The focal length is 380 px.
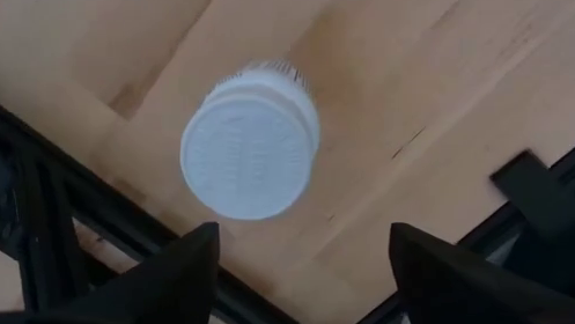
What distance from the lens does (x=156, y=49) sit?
0.208m

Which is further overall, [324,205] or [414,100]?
[324,205]

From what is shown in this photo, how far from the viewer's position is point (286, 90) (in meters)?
0.137

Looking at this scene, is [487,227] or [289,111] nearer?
[289,111]

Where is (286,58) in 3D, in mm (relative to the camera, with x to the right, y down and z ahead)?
(-1, -58, 211)

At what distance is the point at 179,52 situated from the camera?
208 millimetres

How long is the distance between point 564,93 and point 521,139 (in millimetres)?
31

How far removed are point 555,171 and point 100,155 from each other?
273 mm

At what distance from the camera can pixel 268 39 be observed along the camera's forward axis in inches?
8.17

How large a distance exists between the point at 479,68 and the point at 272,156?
0.454 ft

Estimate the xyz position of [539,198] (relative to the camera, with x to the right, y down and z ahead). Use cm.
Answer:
(14.5, 2.1, 21.7)

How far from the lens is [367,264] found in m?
0.247

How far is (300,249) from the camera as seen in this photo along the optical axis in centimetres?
24.7

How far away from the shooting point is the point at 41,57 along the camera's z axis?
0.701ft

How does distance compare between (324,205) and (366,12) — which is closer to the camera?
(366,12)

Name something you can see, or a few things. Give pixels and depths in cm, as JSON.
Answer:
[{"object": "white-capped medicine bottle", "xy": [251, 138], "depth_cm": 12.7}]

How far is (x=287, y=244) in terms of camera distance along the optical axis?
247 mm

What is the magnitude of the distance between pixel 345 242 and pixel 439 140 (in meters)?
0.085
